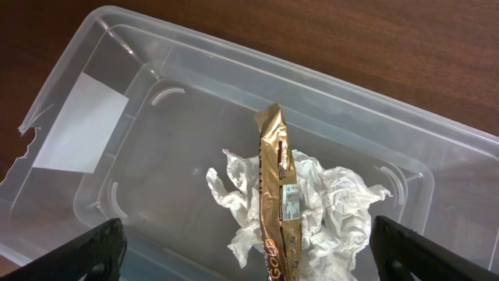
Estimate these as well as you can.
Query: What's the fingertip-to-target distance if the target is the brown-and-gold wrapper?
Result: 11.9 centimeters
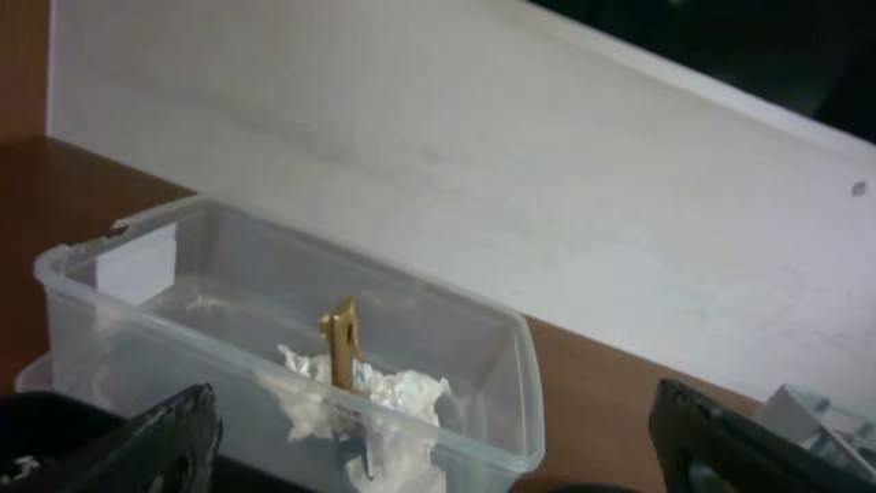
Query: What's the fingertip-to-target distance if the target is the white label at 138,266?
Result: 33.6 centimeters
